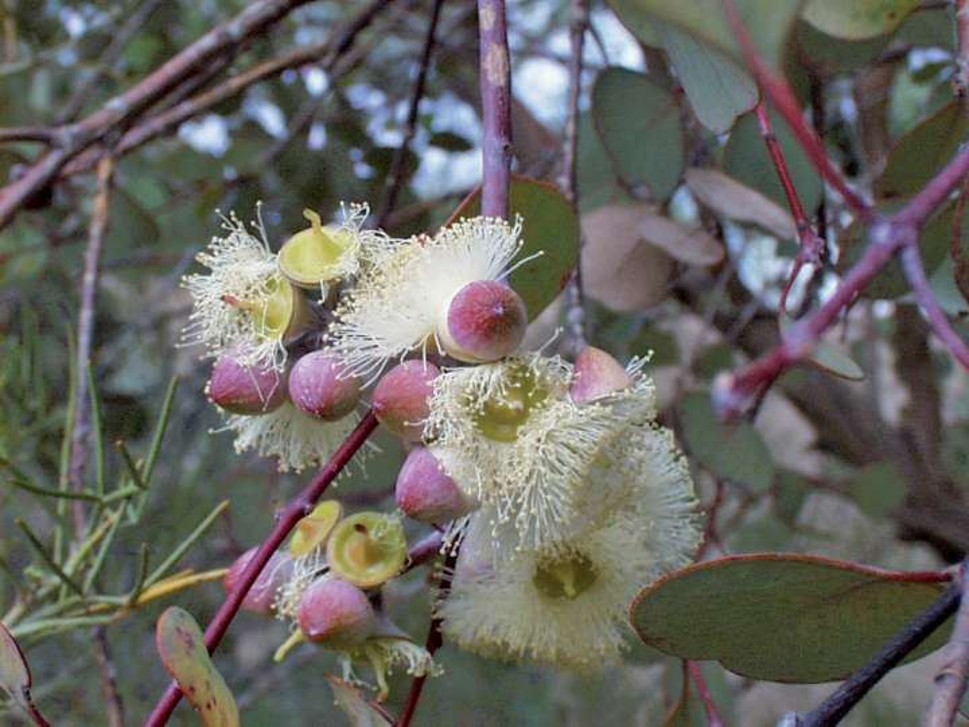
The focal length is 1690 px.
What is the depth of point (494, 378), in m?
0.233
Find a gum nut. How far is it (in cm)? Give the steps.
Pixel: (483, 322)
Opposite edges: (443, 346), (521, 299)
Size in the image = √((521 − 443)² + (346 − 299)²) = 91 px
Actual size ≈ 1.2 cm
Distance from the camera = focal length × actual size / size in the image = 1690 × 1.2 / 91 = 22.3 cm
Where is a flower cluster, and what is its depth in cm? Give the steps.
Pixel: (466, 434)
Opposite edges: (220, 240), (627, 628)
Size in the image = √((627 − 220)² + (628 − 240)²) = 562 px
Actual size ≈ 8.1 cm
Distance from the camera = focal length × actual size / size in the image = 1690 × 8.1 / 562 = 24.4 cm
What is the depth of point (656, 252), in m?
0.343
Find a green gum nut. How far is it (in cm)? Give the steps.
Pixel: (368, 549)
Opposite edges: (327, 562), (404, 537)
Size in the image = √((404 − 327)² + (562 − 537)²) = 81 px
Actual size ≈ 1.2 cm
Distance from the camera = focal length × actual size / size in the image = 1690 × 1.2 / 81 = 25.0 cm
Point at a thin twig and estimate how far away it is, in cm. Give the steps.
Pixel: (89, 334)
Opposite edges: (78, 536), (105, 156)
Size in the image = √((105 − 78)² + (536 − 156)²) = 381 px
Actual size ≈ 7.4 cm
Distance from the camera = focal length × actual size / size in the image = 1690 × 7.4 / 381 = 32.8 cm
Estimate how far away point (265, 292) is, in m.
0.254
